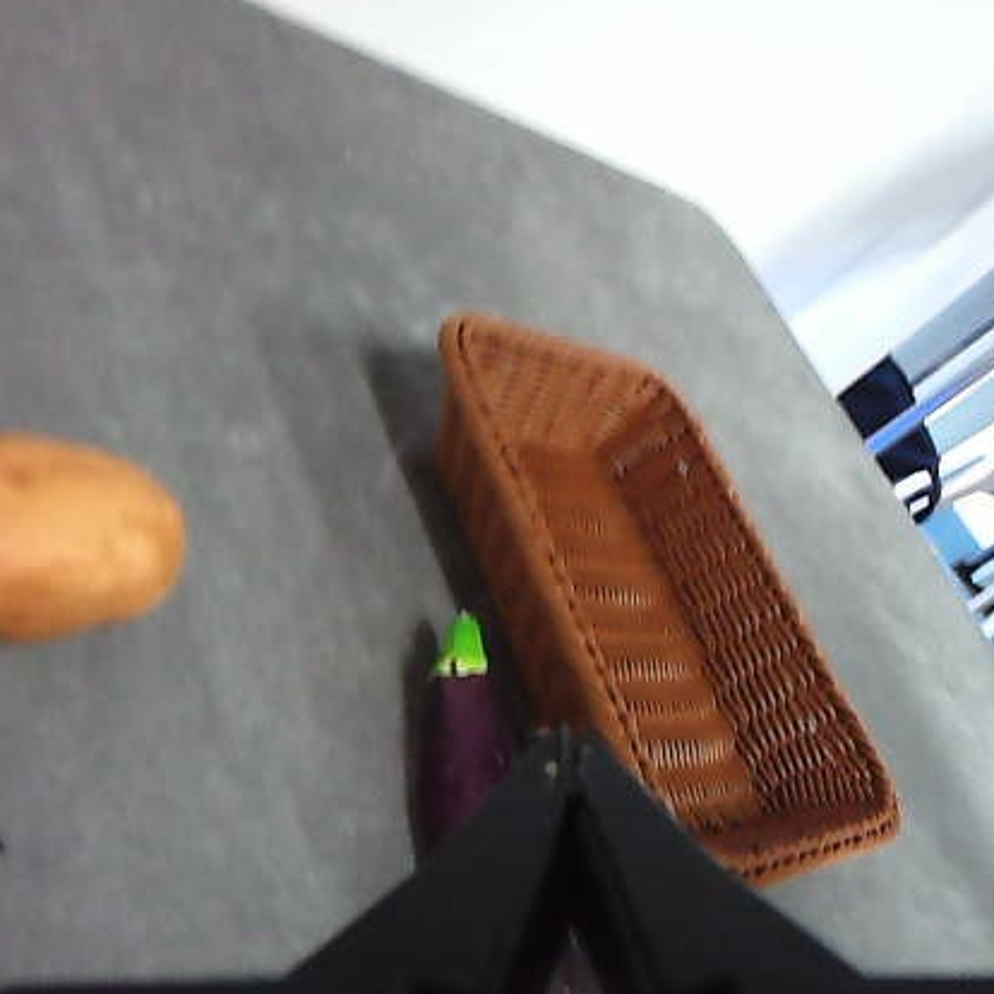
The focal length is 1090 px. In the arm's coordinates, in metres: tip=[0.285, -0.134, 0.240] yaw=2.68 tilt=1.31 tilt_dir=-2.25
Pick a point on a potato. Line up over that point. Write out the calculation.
Potato: at (25, 536)
Spot straight below the gripper: below the picture
Offset right in the picture ~ -0.063 m
Offset up in the picture ~ 0.152 m
Picture right, in the arm's axes = (cos(yaw), sin(yaw)) = (cos(2.68), sin(2.68)) = (-0.895, 0.445)
Picture up, in the arm's axes = (-sin(yaw), cos(yaw)) = (-0.445, -0.895)
Move = offset right * picture right + offset up * picture up = -0.063 * (-0.895, 0.445) + 0.152 * (-0.445, -0.895) = (-0.011, -0.164) m
Target = tip + move = (0.285, -0.134) + (-0.011, -0.164) = (0.274, -0.298) m
Distance to move = sqrt((-0.011)**2 + (-0.164)**2) = 0.164 m
Lined up before moving (within 0.02 m)? 0.164 >= 0.02, so no
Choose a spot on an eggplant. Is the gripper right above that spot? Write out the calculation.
Eggplant: at (466, 735)
Spot straight below the gripper: below the picture
Offset right in the picture ~ 0.104 m
Offset up in the picture ~ 0.187 m
Picture right, in the arm's axes = (cos(yaw), sin(yaw)) = (cos(2.68), sin(2.68)) = (-0.895, 0.445)
Picture up, in the arm's axes = (-sin(yaw), cos(yaw)) = (-0.445, -0.895)
Move = offset right * picture right + offset up * picture up = 0.104 * (-0.895, 0.445) + 0.187 * (-0.445, -0.895) = (-0.176, -0.121) m
Target = tip + move = (0.285, -0.134) + (-0.176, -0.121) = (0.109, -0.255) m
Distance to move = sqrt((-0.176)**2 + (-0.121)**2) = 0.214 m
Lined up (within 0.02 m)? 0.214 >= 0.02, so no
